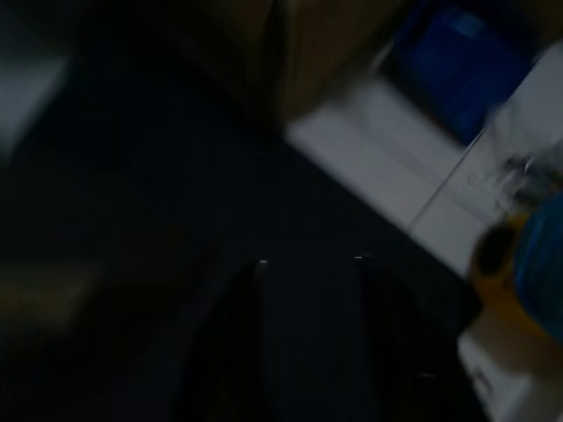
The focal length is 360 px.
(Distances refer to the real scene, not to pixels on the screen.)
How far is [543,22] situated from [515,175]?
1.292 feet

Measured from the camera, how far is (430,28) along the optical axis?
0.877 metres

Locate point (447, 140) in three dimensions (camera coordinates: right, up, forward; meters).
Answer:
(0.392, 0.154, 0.839)

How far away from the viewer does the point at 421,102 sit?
2.844 feet

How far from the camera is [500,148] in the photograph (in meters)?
0.832

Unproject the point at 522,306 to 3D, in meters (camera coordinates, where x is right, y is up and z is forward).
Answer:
(0.383, -0.161, 0.562)

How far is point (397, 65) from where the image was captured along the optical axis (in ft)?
2.892

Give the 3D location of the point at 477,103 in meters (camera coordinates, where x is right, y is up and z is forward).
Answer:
(0.473, 0.246, 0.857)

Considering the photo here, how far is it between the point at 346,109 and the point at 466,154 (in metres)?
0.298

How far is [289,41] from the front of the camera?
0.530 metres

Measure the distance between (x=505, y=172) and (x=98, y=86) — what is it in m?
0.980

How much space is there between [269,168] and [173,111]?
275 mm

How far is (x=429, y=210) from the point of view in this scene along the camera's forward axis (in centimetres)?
78.5

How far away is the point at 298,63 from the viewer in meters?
0.616

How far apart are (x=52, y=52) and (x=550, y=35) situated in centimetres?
122.9

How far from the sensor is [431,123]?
2.800 ft

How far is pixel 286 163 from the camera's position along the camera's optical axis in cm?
82.3

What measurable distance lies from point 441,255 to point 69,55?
39.04 inches
